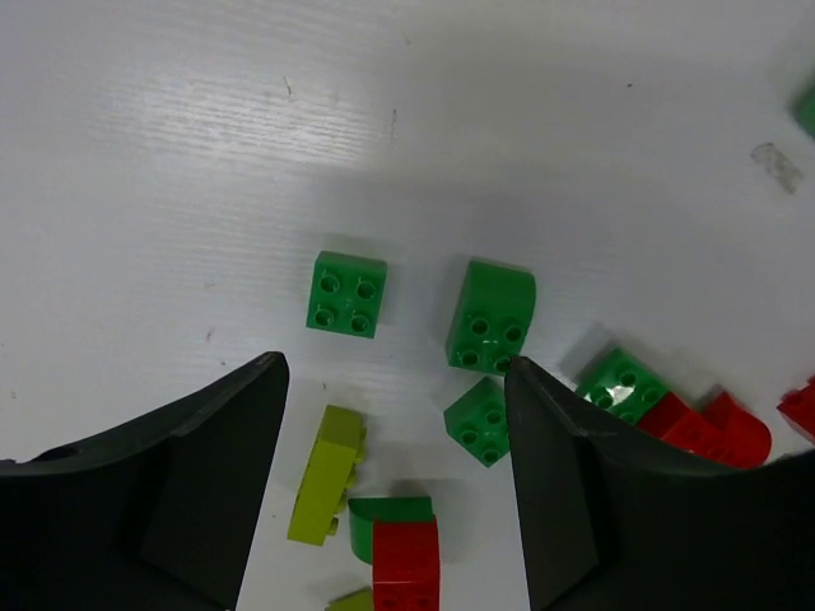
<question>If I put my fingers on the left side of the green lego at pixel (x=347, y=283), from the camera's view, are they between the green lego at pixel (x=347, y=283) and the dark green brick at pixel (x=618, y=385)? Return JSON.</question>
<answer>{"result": "no"}</answer>
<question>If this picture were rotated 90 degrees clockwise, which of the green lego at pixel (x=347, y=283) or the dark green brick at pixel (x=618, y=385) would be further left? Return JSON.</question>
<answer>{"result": "the dark green brick"}</answer>
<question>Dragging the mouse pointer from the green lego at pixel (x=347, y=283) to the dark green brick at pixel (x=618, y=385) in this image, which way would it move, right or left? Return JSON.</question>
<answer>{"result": "right"}</answer>
